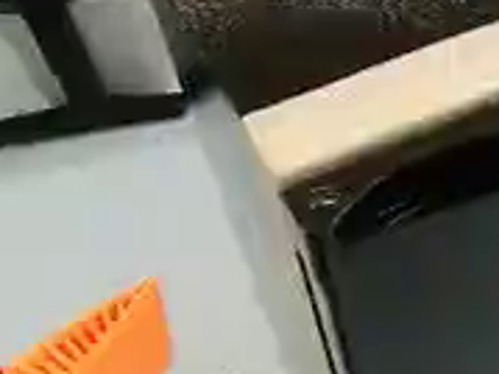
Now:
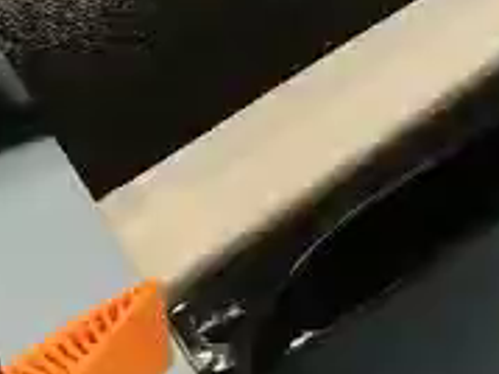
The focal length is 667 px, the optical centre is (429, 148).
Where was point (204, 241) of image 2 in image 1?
[316, 153]
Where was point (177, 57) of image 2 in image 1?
[308, 34]
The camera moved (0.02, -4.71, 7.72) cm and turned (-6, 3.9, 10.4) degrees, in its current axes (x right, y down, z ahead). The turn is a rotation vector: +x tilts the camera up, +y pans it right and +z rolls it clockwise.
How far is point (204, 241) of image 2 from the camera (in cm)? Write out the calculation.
In image 1: (316, 153)
Lens distortion: small
Without the rotation = (316, 153) rotated by (6, -3.9, -10.4) degrees = (265, 108)
Disparity in y = 108 − 241 = -133 px
Pixels from centre = 108 − 148 = -40 px
Depth = (focal length × move down − pixels from centre × move ahead) ÷ disparity = (667 × (-4.71) − (-40) × 7.72) ÷ (-133) = (-3141.57 − (-308.8)) ÷ (-133) = -2832.77 ÷ (-133) = 21.3 cm
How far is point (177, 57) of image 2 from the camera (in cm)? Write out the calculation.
In image 1: (308, 34)
Lens distortion: small
Without the rotation = (308, 34) rotated by (6, -3.9, -10.4) degrees = (231, -12)
Disparity in y = -12 − 57 = -69 px
Pixels from centre = -12 − 148 = -160 px
Depth = (focal length × move down − pixels from centre × move ahead) ÷ disparity = (667 × (-4.71) − (-160) × 7.72) ÷ (-69) = (-3141.57 − (-1235.2)) ÷ (-69) = -1906.37 ÷ (-69) = 27.6 cm
